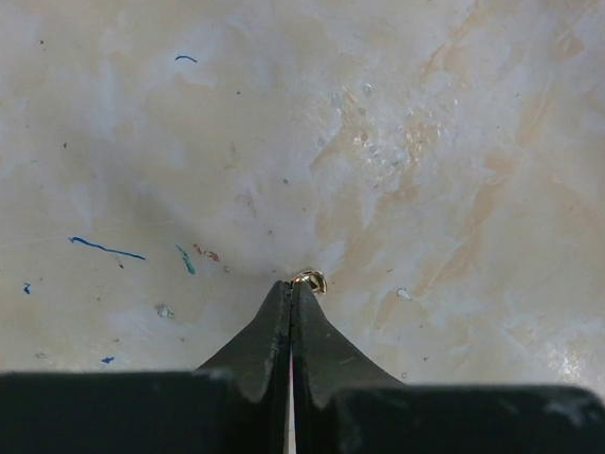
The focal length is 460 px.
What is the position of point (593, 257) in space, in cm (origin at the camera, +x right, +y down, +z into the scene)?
(11.1, 1.2, 17.4)

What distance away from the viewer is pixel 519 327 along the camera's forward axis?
17.5 centimetres

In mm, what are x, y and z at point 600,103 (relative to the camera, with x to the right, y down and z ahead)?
(106, -44, 165)

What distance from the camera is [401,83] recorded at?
0.154 meters

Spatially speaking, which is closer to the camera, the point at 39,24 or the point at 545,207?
the point at 39,24

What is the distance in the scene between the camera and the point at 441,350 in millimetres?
172

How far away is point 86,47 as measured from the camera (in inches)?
5.47

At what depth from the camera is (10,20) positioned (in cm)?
13.5

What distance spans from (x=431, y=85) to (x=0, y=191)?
144 millimetres

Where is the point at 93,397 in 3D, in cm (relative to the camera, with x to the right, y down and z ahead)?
(-1.5, 1.2, 3.2)

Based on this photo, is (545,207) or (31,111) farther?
(545,207)

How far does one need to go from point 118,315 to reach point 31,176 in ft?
0.174

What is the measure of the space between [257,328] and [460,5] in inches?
4.94

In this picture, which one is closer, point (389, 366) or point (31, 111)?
point (31, 111)

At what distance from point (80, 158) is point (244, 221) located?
0.056 metres

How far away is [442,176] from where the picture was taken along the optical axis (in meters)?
0.161

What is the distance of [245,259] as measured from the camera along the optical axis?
6.14 inches

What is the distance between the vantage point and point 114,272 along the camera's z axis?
0.150 metres

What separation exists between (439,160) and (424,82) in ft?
0.088

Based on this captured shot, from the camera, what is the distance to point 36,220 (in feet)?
0.474

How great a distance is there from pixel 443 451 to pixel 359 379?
46 mm
